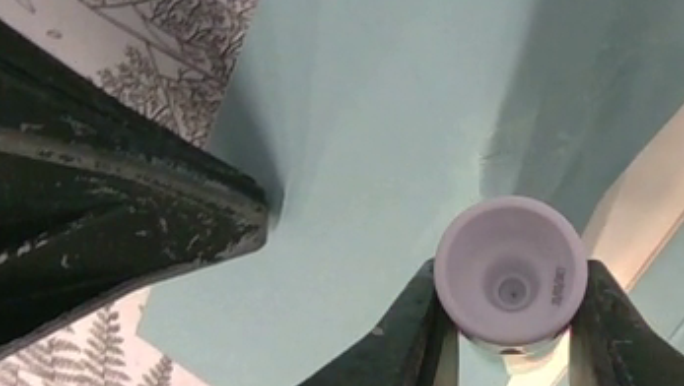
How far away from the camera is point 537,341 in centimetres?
10.6

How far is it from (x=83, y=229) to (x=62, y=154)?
2.4 cm

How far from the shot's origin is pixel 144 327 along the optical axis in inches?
9.46

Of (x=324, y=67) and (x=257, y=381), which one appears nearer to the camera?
(x=324, y=67)

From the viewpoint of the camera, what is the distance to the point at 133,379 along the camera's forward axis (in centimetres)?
25.1

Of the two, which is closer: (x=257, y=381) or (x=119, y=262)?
(x=119, y=262)

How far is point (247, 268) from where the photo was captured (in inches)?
8.45

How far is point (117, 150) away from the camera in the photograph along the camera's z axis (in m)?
0.163

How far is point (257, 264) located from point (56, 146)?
70 mm

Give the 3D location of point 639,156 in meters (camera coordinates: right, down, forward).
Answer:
(0.056, -0.007, 0.155)

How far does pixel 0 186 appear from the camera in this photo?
15.9 cm

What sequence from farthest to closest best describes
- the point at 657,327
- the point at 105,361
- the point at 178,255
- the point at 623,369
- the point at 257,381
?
1. the point at 105,361
2. the point at 257,381
3. the point at 178,255
4. the point at 657,327
5. the point at 623,369

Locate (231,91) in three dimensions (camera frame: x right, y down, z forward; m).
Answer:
(-0.023, -0.022, 0.197)

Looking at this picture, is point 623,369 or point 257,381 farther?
point 257,381

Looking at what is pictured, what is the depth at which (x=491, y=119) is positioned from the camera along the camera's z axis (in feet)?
0.549

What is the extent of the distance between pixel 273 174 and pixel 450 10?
0.060m

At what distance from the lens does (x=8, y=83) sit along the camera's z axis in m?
0.153

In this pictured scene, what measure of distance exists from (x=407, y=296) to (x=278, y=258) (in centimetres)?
8.7

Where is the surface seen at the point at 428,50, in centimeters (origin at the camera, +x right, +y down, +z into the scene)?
(1.7, -2.8, 16.9)

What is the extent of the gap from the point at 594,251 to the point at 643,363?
0.079 meters

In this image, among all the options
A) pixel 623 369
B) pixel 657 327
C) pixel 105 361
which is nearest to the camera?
pixel 623 369

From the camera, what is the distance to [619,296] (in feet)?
0.382

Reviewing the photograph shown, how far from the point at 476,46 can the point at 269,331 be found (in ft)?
0.310
